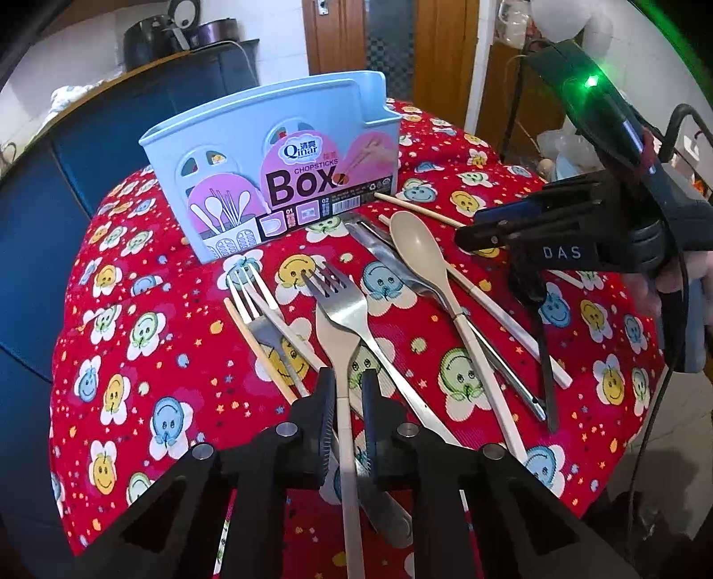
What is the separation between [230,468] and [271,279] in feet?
0.432

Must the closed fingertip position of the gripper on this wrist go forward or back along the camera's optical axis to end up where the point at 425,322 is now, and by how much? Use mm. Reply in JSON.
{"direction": "forward", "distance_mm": 23}

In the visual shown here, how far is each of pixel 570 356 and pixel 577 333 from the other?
2.1cm

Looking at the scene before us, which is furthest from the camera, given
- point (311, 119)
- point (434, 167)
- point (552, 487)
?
point (434, 167)

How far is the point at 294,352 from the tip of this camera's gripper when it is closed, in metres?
0.036

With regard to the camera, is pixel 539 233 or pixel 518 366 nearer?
pixel 539 233

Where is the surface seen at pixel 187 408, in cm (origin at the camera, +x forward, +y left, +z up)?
(13.0, 9.4, -6.0)

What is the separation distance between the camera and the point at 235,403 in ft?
0.437

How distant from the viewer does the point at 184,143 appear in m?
0.121

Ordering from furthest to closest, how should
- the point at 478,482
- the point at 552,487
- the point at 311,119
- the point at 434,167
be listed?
1. the point at 434,167
2. the point at 311,119
3. the point at 552,487
4. the point at 478,482

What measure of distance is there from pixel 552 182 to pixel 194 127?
0.810 feet

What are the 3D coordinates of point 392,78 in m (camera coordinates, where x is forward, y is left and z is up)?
(1.071, -0.220, 1.190)

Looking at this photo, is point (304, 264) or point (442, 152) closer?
point (304, 264)

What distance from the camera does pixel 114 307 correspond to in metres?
0.169

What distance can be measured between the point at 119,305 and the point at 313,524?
21.7 centimetres

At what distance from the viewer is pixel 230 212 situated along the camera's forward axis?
169 mm

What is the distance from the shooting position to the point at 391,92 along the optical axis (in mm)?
1147

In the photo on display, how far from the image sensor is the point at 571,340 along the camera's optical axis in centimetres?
13.8

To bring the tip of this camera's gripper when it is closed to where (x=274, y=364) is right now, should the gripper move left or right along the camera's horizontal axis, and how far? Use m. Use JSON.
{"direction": "left", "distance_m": 0.041}

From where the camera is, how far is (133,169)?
0.515 metres

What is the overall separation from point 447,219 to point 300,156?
11.9cm

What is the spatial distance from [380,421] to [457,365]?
0.074 metres

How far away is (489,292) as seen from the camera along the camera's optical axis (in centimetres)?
16.3

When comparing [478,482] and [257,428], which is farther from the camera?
[257,428]

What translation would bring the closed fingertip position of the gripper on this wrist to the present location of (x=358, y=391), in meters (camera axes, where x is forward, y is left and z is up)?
(0.004, -0.004, -0.009)

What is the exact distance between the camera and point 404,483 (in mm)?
63

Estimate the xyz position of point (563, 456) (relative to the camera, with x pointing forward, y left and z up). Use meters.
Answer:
(0.101, -0.120, -0.085)
